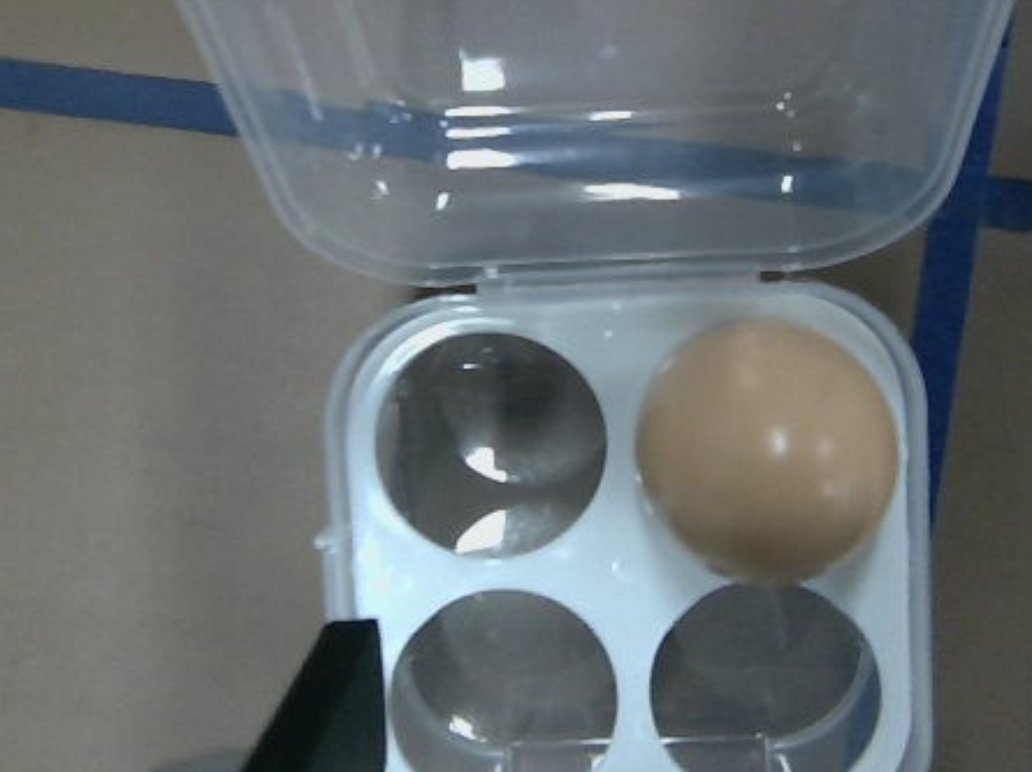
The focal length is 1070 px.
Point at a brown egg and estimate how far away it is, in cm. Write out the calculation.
Pixel: (766, 443)
Edges: (688, 341), (847, 553)
Size in pixels = sqrt((847 - 688)**2 + (553 - 341)**2) = 265 px
Actual size ~ 4.0 cm
Distance from the camera = focal length * actual size / size in pixels = 1070 * 4.0 / 265 = 16.2 cm
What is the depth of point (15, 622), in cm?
22.4
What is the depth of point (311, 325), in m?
0.217
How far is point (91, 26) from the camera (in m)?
0.214
